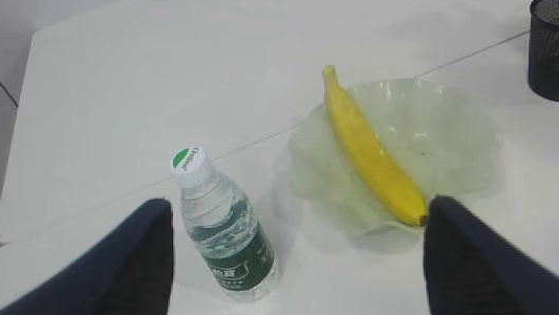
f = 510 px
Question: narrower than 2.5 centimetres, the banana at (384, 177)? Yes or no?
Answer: no

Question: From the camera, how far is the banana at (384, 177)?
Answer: about 52.3 centimetres

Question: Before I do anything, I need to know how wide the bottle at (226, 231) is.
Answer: about 5.7 centimetres

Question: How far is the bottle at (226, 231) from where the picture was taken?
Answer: about 43.0 centimetres

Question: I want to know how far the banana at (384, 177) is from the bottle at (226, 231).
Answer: about 17.9 centimetres

